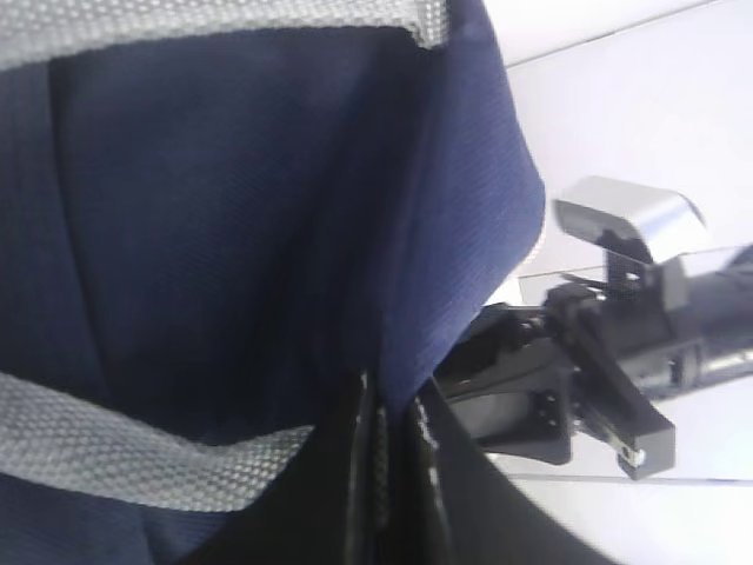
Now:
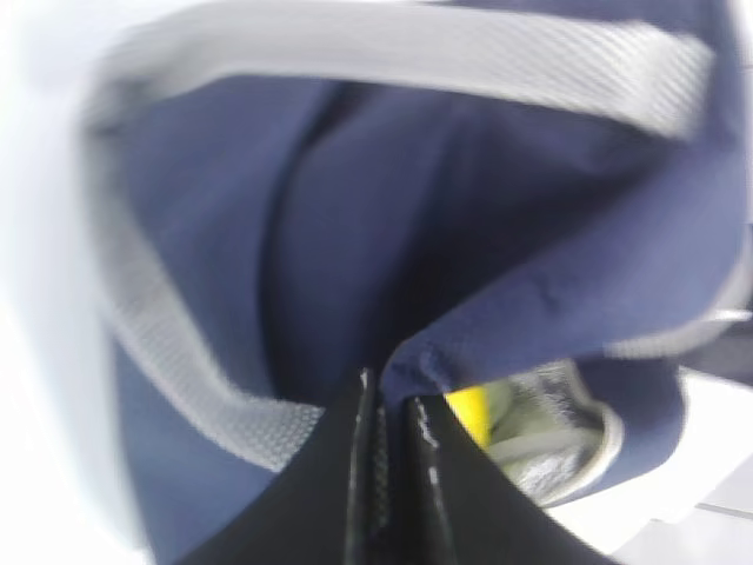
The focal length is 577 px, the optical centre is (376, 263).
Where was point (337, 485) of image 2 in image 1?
on the gripper
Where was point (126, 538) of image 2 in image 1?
out of view
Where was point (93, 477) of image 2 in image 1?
out of view
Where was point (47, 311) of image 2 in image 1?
out of view
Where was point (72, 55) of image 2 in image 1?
out of view
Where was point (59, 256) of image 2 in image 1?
out of view
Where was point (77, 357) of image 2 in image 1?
out of view
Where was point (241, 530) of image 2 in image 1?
on the gripper
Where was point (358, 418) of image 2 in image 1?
on the gripper
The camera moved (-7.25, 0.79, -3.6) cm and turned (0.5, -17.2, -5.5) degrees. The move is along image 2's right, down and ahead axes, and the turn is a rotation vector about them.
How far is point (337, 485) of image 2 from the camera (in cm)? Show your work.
Same point in image 1: it moves with the camera, so can't triangulate
Estimated depth: about 7.7 cm
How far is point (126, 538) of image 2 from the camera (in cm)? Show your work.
Same point in image 1: out of view, so can't triangulate
Estimated depth: about 23.5 cm
